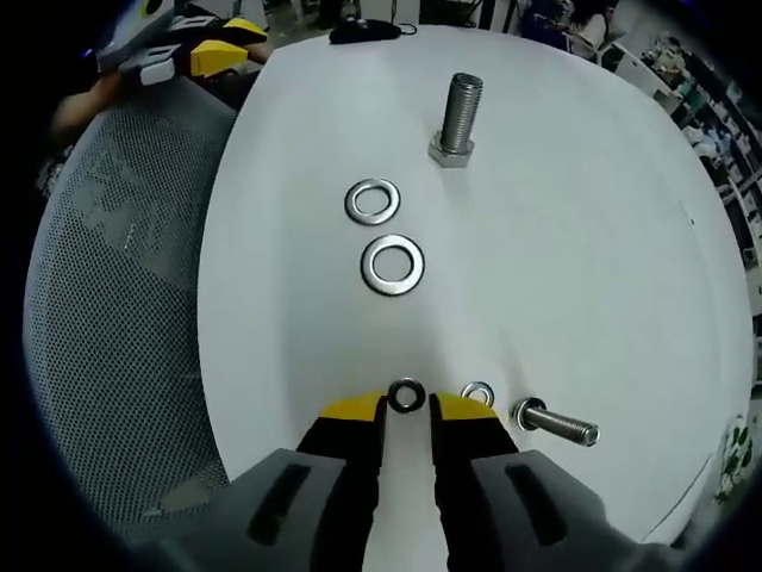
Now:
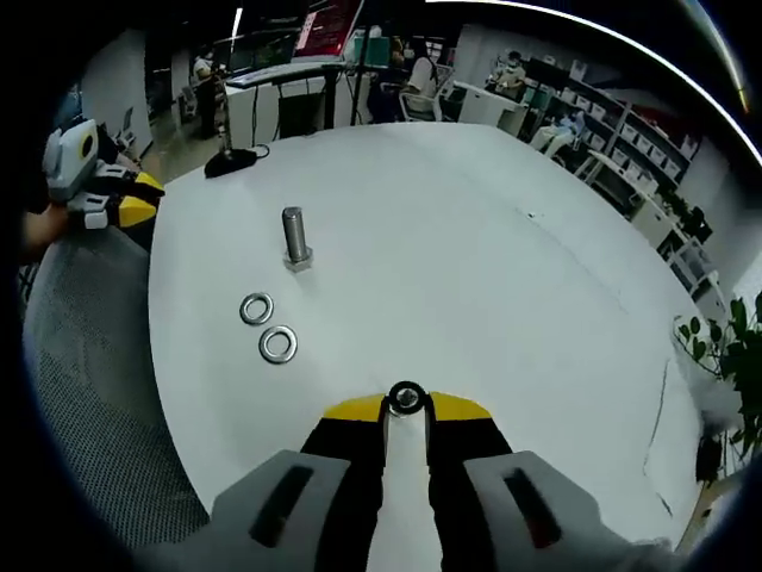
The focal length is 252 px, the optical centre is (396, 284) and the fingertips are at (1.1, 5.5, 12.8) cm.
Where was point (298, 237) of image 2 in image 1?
[464, 119]
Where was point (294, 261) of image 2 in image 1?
[446, 151]
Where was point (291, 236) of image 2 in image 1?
[453, 114]
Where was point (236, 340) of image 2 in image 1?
[330, 237]
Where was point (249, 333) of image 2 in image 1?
[352, 234]
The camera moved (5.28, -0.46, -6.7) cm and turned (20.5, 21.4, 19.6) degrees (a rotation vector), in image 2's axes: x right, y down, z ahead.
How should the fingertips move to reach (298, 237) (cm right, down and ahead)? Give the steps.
Match in image 1: (464, 119)
Lens distortion: too large to triangulate
Estimated depth ≈ 22.4 cm
Right of the camera ≈ -9.3 cm
Down from the camera ≈ -4.5 cm
Offset = (right, down, depth) − fingertips = (-9.3, -4.5, 22.4) − (1.1, 5.5, 12.8) = (-10.4, -10.0, 9.6) cm
If I closed now, would that point be between the fingertips? no
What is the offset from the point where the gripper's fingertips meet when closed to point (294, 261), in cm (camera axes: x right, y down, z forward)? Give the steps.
Match in image 1: (446, 151)
Lens distortion: too large to triangulate
Estimated depth ≈ 24.2 cm
Right of the camera ≈ -10.4 cm
Down from the camera ≈ -2.4 cm
Offset = (right, down, depth) − fingertips = (-10.4, -2.4, 24.2) − (1.1, 5.5, 12.8) = (-11.5, -7.9, 11.4) cm
If I closed now, would that point be between the fingertips? no
